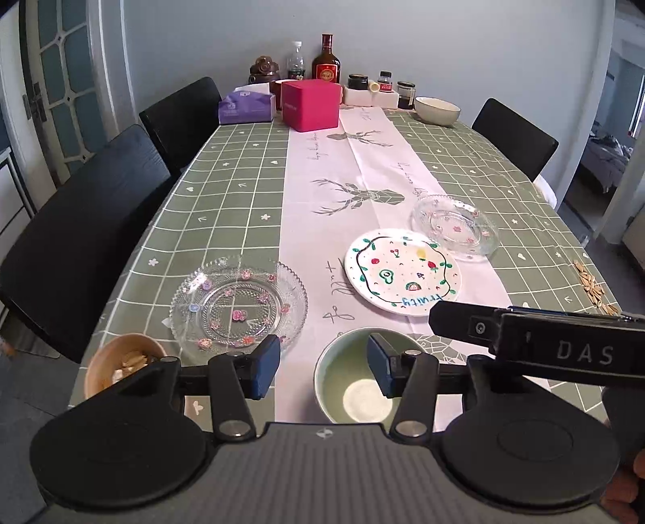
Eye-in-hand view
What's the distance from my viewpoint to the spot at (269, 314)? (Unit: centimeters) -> 31.3
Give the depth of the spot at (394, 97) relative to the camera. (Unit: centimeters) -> 89.3
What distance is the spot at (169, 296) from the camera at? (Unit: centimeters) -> 32.2
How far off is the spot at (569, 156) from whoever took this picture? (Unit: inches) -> 43.2
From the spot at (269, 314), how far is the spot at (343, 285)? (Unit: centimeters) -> 9.1
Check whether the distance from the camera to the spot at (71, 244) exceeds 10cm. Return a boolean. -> True
